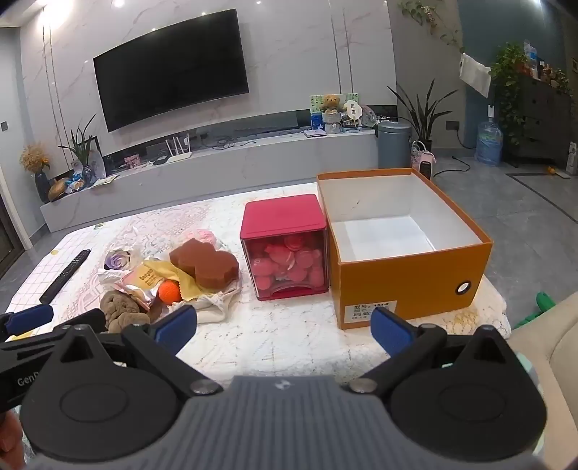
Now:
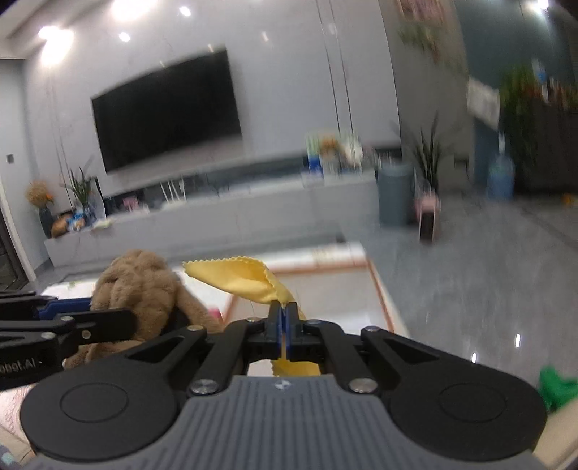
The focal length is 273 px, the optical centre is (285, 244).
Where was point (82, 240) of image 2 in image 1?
[82, 200]
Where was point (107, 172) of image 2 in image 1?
[109, 130]
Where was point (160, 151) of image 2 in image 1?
[166, 107]
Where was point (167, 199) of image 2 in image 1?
[171, 152]
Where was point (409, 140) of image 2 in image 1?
[405, 104]
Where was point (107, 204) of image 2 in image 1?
[106, 163]
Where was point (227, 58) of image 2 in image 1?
[236, 18]
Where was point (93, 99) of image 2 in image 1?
[95, 59]
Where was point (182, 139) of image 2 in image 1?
[189, 94]
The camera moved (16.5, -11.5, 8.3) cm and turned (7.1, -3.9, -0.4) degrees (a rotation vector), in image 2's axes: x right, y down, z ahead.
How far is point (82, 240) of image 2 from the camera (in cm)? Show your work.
Match in image 1: (82, 200)
Lens distortion: too large to triangulate
Depth ~ 189.8 cm
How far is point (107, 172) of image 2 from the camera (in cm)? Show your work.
Match in image 1: (109, 130)
Lens distortion: too large to triangulate
Depth ~ 179.0 cm
